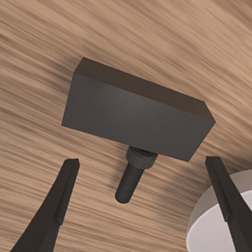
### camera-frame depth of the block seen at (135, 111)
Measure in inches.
6.8

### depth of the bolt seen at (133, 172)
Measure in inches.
9.0

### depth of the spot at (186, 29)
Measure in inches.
6.8

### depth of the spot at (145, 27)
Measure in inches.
6.8

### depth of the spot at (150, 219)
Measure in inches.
12.4

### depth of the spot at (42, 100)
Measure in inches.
8.4

